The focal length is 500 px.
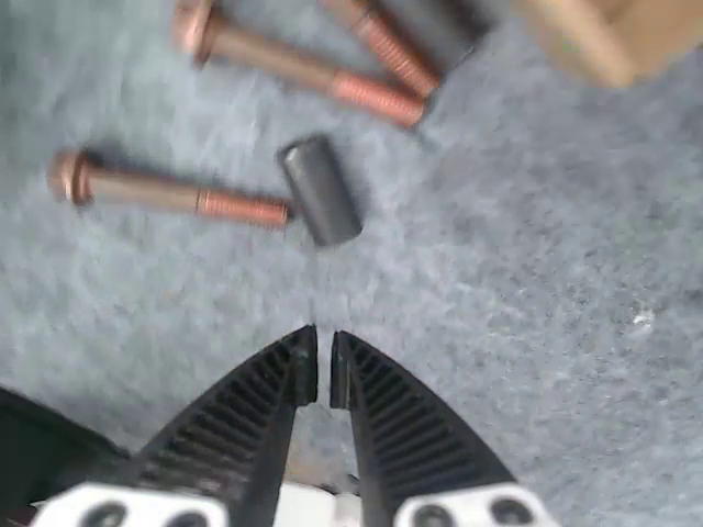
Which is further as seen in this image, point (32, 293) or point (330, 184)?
point (32, 293)

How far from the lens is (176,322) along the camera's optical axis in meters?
0.205

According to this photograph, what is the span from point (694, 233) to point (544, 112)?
0.074 metres

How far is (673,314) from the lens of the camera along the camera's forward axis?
194mm

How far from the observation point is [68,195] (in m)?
0.164

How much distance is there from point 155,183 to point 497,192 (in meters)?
0.119

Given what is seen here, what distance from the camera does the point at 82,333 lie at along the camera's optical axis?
0.210 metres

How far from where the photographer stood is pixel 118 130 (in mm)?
171

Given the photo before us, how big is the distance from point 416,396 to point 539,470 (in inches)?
6.42

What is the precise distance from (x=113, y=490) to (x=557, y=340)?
0.573 ft

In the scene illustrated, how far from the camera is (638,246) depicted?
183 millimetres

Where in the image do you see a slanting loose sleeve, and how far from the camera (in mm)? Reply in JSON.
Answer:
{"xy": [321, 203], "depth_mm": 163}

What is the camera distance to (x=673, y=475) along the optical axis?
0.752 ft

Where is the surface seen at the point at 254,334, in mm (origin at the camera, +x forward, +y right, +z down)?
(205, -37, 31)

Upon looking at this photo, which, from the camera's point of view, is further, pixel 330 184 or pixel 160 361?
pixel 160 361

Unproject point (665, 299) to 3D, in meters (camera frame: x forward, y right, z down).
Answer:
(0.192, 0.123, 0.016)

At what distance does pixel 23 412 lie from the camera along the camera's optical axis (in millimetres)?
228

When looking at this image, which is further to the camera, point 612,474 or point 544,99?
point 612,474
